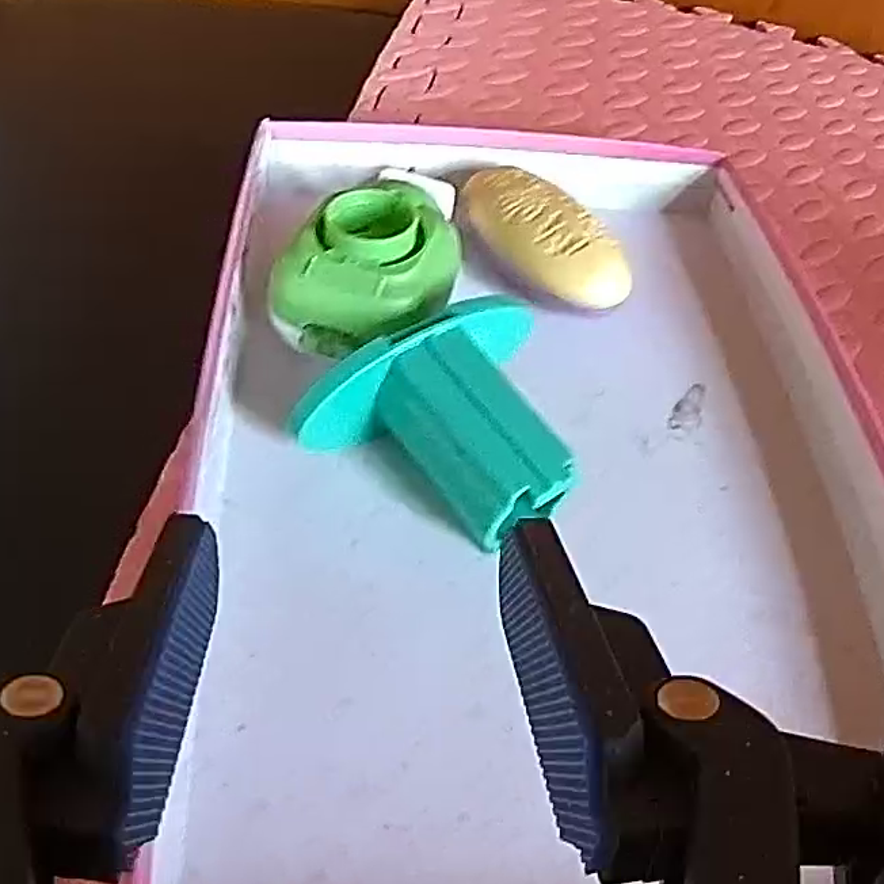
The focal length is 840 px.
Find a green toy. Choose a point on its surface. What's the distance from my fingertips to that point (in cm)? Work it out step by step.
Where the fingertips would meet: at (353, 535), depth ~ 13.1 cm
Green toy: at (431, 384), depth ~ 21.1 cm
Ahead = object depth - fingertip depth = 21.1 - 13.1 = 8.0 cm
Right of the fingertips ~ 2.0 cm
Down from the fingertips ~ -1.8 cm
Straight-line distance = sqrt(ahead**2 + right**2 + down**2) = sqrt(8.0**2 + 2.0**2 + (-1.8)**2) = 8.4 cm
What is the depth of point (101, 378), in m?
0.291
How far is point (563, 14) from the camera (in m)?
0.483
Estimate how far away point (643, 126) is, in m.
0.388
